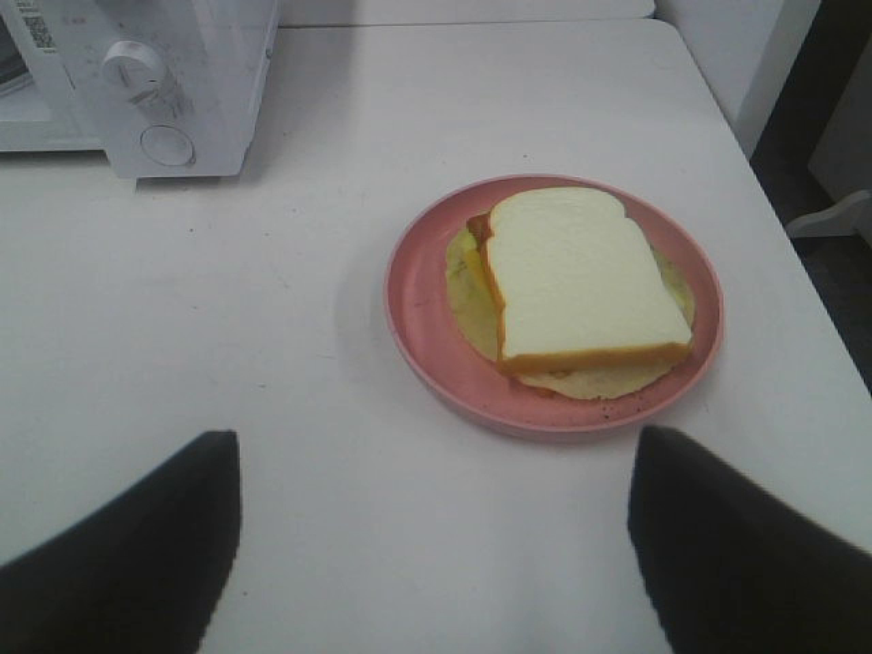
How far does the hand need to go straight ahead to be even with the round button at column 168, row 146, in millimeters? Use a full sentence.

Moving straight along its axis, the tool tip reaches the level of the round button at column 168, row 146 after 401 millimeters.

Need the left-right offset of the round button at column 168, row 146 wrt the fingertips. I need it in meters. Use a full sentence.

Measured sideways from the fingers, the position of the round button at column 168, row 146 is 0.183 meters to the left.

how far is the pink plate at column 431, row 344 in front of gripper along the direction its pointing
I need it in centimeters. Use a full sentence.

Only counting the approach direction, the pink plate at column 431, row 344 is forward of the fingertip plane by 29.0 centimeters.

